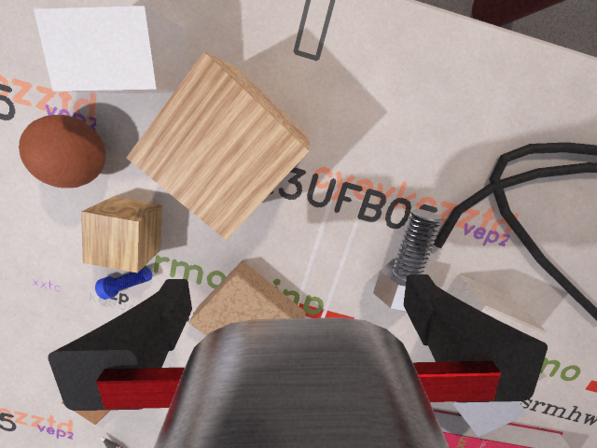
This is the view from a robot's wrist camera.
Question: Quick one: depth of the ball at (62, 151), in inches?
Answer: ~7.4 inches.

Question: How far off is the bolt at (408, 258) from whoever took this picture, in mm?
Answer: ~219 millimetres.

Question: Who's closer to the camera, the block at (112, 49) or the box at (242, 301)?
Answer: The block.

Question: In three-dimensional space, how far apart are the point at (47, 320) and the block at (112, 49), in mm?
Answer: ~224 millimetres.

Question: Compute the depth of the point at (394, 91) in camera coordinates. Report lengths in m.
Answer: ~0.208 metres.

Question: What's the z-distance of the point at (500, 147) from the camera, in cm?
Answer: ~21.6 centimetres.

